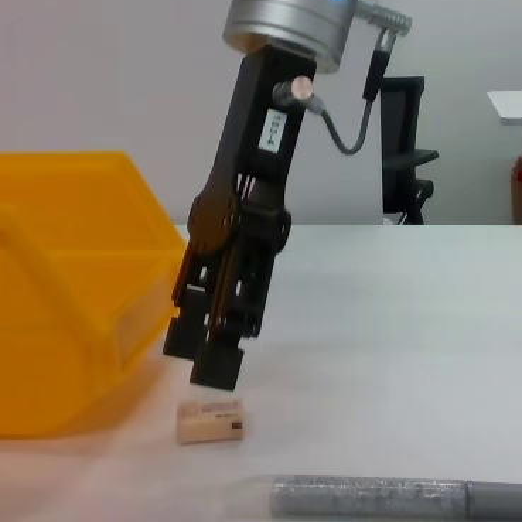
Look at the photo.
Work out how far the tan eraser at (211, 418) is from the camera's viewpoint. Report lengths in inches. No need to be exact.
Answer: 16 in.
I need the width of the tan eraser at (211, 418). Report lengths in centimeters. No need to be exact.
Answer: 2 cm.
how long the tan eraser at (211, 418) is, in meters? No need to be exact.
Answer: 0.03 m.
